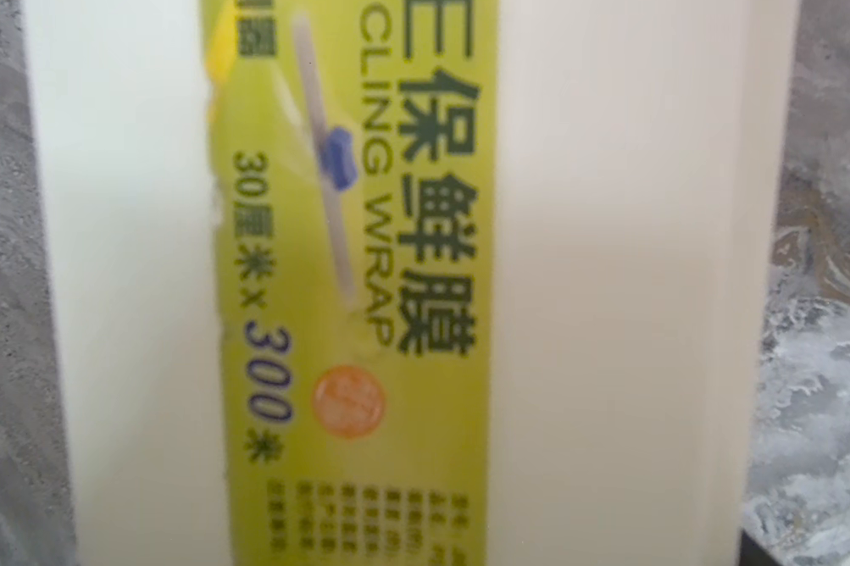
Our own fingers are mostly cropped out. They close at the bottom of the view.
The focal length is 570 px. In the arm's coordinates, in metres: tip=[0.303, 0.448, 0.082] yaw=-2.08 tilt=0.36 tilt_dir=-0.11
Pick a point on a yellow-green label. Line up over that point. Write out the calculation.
Yellow-green label: pixel (353, 158)
Where the gripper would land: (433, 542)
Gap right in the image ≈ -0.004 m
Gap up in the image ≈ 0.061 m
Image right, in the arm's axes = (cos(yaw), sin(yaw)) = (cos(-2.08), sin(-2.08)) = (-0.487, -0.873)
Image up, in the arm's axes = (-sin(yaw), cos(yaw)) = (0.873, -0.487)
Move = gap right × image right + gap up × image up = -0.004 × (-0.487, -0.873) + 0.061 × (0.873, -0.487) = (0.055, -0.026) m
Target = tip + move = (0.303, 0.448) + (0.055, -0.026) = (0.358, 0.422) m
Length of the move = √(0.055² + (-0.026)²) = 0.061 m
Lined up before the move (within 0.02 m)? 0.061 ≥ 0.02, so no
